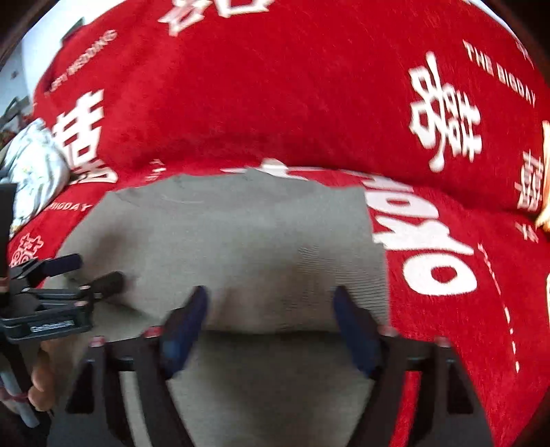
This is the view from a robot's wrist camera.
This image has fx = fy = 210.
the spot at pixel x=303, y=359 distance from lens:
0.13 meters.
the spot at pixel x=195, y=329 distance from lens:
0.09 meters.
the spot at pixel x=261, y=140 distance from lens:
0.31 meters.
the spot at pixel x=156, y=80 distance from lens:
0.27 meters.
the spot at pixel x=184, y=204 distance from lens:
0.27 meters.
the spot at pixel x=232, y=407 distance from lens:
0.10 meters.
